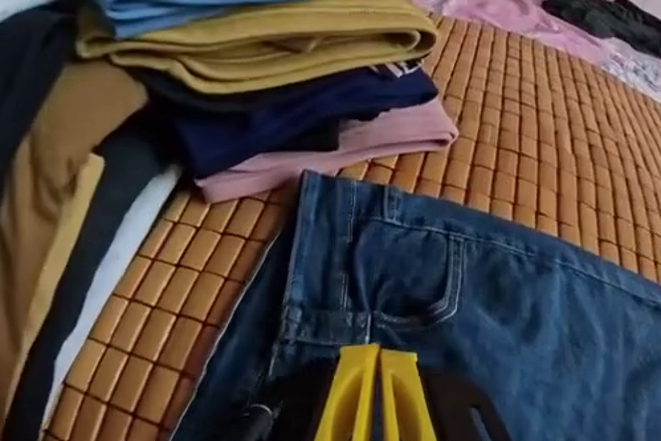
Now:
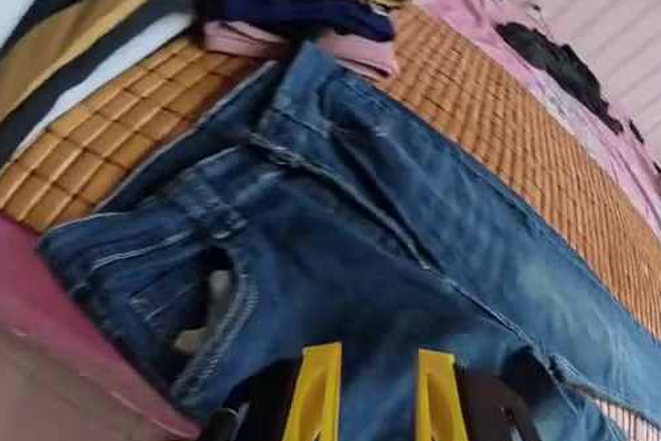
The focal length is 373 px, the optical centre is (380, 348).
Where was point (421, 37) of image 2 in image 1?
[469, 57]
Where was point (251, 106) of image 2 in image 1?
[280, 285]
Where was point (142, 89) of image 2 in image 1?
[149, 293]
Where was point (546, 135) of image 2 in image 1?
[649, 127]
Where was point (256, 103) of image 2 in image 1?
[285, 278]
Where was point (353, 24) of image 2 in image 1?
[376, 104]
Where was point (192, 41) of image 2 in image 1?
[191, 197]
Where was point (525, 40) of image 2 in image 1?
[578, 9]
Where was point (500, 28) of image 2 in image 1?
[547, 5]
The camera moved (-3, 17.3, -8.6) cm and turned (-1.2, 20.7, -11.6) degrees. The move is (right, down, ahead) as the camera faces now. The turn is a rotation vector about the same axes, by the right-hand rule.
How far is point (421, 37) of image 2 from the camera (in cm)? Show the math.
Same point in image 1: (469, 57)
Lens distortion: too large to triangulate
Estimated depth ≈ 63.4 cm
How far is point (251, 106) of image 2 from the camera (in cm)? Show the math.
Same point in image 1: (280, 285)
Lens distortion: too large to triangulate
Estimated depth ≈ 33.3 cm
